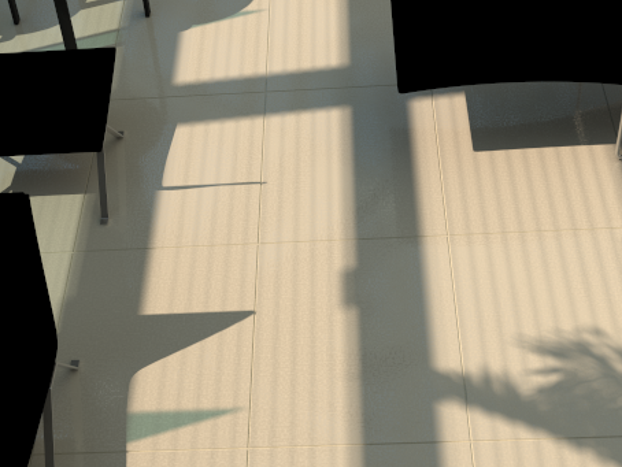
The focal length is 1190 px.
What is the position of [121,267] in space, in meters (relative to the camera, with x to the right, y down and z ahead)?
(-0.82, 0.15, 5.16)

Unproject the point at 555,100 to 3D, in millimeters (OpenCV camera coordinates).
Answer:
(1172, -628, 5874)

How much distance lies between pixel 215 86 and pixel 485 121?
1374 mm

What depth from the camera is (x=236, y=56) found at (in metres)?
6.33

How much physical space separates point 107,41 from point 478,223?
2434mm

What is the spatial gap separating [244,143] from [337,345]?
55.9 inches

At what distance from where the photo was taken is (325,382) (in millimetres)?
4600

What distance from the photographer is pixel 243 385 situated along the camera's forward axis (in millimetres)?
4614

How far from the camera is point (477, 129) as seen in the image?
574 centimetres

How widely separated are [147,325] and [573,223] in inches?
73.8

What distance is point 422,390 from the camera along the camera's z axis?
454 centimetres

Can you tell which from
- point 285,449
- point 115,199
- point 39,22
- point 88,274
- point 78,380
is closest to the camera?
point 285,449

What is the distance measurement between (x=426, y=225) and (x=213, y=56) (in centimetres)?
173

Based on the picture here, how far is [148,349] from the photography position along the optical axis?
4787 millimetres

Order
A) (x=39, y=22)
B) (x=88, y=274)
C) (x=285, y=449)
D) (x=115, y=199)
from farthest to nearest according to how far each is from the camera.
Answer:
(x=39, y=22), (x=115, y=199), (x=88, y=274), (x=285, y=449)

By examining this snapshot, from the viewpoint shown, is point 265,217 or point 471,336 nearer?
point 471,336

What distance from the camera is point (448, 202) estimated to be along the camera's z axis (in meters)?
5.36

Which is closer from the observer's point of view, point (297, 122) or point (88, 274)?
point (88, 274)

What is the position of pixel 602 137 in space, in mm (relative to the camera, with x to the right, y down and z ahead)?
(1342, -434, 5638)

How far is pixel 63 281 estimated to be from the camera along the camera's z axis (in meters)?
5.12

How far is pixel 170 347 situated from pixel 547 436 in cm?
153

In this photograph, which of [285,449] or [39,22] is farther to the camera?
[39,22]

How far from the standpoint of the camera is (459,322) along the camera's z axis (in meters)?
4.80
